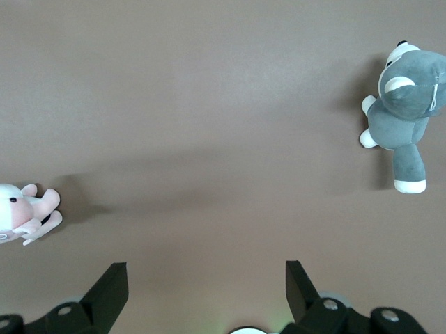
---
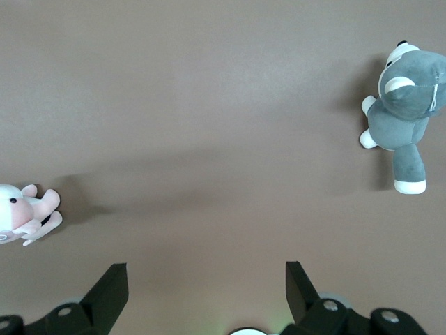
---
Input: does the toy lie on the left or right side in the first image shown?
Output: right
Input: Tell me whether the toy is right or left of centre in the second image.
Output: right
